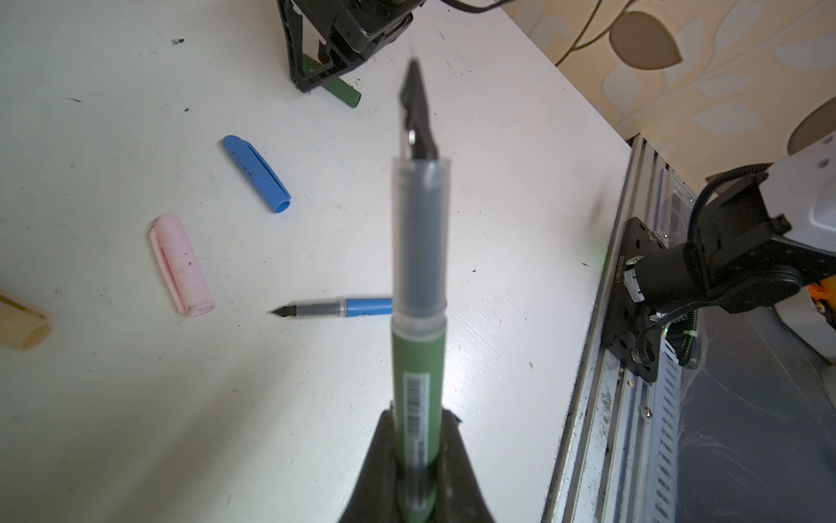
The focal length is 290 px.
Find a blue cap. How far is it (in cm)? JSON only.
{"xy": [242, 151], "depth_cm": 20.1}
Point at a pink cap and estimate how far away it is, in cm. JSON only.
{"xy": [184, 278], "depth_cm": 16.4}
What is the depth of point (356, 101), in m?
0.26
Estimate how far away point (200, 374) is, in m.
0.16
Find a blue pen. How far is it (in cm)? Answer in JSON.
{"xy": [361, 306], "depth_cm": 20.0}
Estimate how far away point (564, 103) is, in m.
0.43
